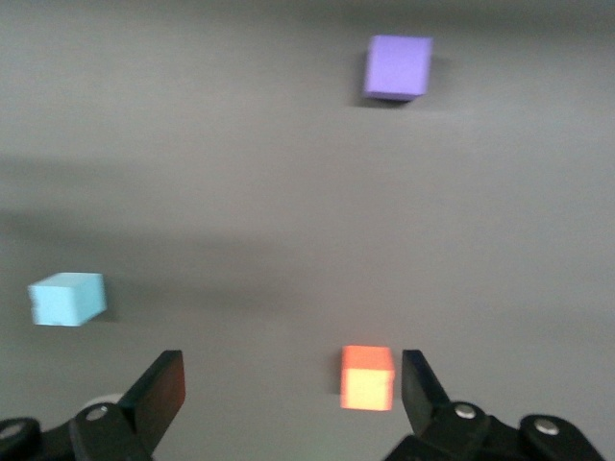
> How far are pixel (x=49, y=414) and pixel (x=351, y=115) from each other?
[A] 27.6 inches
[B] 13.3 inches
A
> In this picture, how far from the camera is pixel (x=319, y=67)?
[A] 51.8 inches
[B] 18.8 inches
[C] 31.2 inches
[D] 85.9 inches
B
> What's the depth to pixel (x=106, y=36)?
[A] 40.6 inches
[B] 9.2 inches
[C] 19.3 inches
C
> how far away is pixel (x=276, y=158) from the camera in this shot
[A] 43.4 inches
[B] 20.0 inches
B
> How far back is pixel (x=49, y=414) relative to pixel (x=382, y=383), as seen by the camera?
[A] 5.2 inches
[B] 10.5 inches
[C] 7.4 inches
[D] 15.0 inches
A
